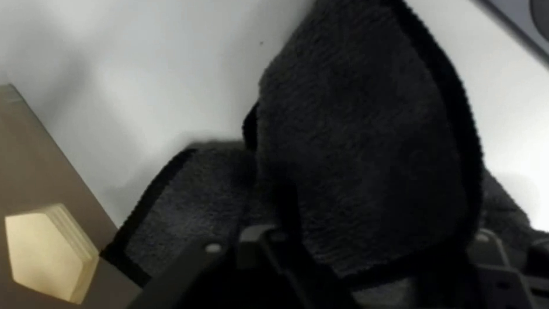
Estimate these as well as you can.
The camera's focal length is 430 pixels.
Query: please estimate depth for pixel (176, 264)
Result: 10.9 centimeters
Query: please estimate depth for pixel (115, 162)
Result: 19.3 centimeters
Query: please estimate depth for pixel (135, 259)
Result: 17.8 centimeters
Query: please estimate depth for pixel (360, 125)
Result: 14.7 centimeters
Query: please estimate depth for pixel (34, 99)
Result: 18.8 centimeters
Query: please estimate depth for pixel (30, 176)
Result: 16.8 centimeters
